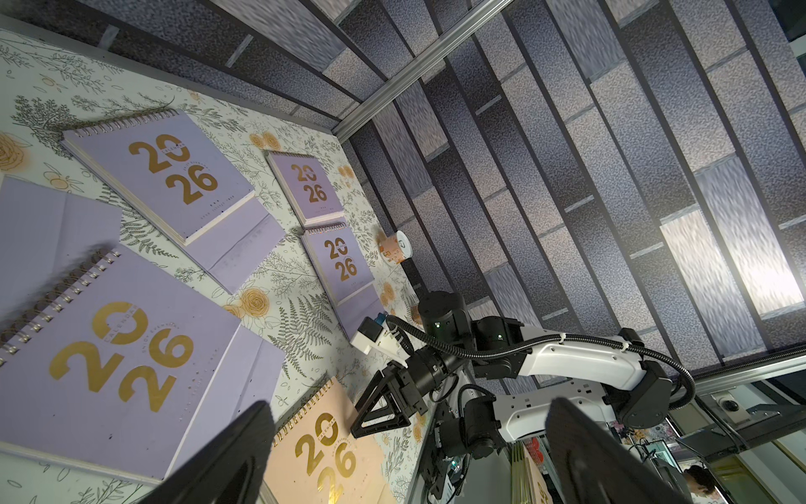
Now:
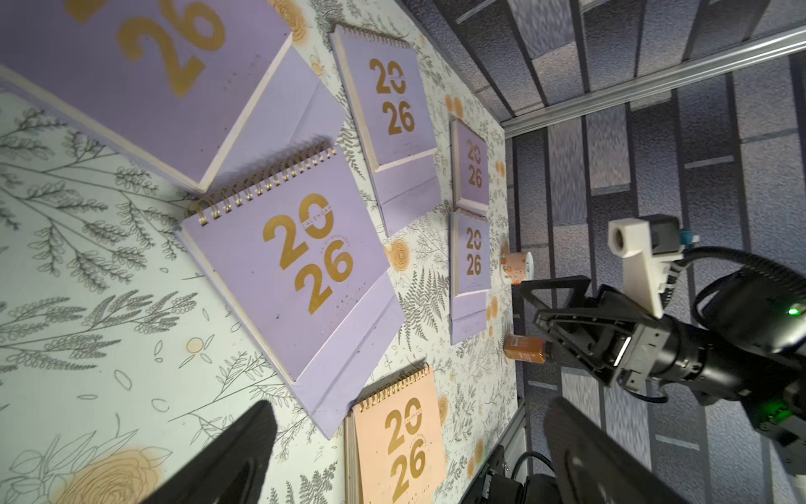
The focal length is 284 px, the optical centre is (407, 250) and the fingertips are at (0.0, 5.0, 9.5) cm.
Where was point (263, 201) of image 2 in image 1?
[37, 344]
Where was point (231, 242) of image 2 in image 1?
[7, 403]
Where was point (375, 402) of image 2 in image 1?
[277, 442]
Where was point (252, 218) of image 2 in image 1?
[29, 366]
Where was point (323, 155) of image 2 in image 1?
[102, 264]
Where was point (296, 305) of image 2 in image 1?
[132, 413]
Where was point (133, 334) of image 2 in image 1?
out of view
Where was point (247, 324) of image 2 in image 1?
[74, 464]
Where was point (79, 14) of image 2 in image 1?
out of view
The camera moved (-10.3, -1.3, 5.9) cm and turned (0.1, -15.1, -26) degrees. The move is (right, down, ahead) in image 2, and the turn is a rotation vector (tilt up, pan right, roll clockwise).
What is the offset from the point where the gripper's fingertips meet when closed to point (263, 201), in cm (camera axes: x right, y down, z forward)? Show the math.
Match in image 1: (37, 344)
Lens distortion: small
With the camera's turn undone = (37, 344) rotated by (-0.1, 15.1, 26) degrees = (186, 205)
Parallax in x = 186 - 263 = -77 px
Pixels from centre = 186 - 407 = -221 px
Depth = (focal length · move right - pixels from centre · move ahead) / parallax = (284 · (-10.3) - (-221) · 5.9) / (-77) = (-2925.2 - (-1303.9)) / (-77) = -1621.3 / (-77) = 21.1 cm
Right of the camera ≈ -10.7 cm
Down from the camera ≈ -3.4 cm
Offset = (right, down, depth) - fingertips = (-10.7, -3.4, 21.1) - (0.0, 5.0, 9.5) = (-10.7, -8.4, 11.6) cm
Between the fingers? no
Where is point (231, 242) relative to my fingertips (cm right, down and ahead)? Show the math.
Match in image 1: (7, 403)
Lens distortion: small
With the camera's turn undone = (7, 403) rotated by (-0.1, 15.1, 26) degrees = (155, 236)
Parallax in x = 155 - 231 = -76 px
Pixels from centre = 155 - 407 = -252 px
Depth = (focal length · move right - pixels from centre · move ahead) / parallax = (284 · (-10.3) - (-252) · 5.9) / (-76) = (-2925.2 - (-1486.8)) / (-76) = -1438.4 / (-76) = 18.9 cm
Right of the camera = (x - centre x) · depth / focal length = (231 - 407) · 18.9 / 284 = -11.7 cm
Down from the camera = (y - centre y) · depth / focal length = (242 - 250) · 18.9 / 284 = -0.5 cm
Offset = (right, down, depth) - fingertips = (-11.7, -0.5, 18.9) - (0.0, 5.0, 9.5) = (-11.7, -5.5, 9.4) cm
Between the fingers? no
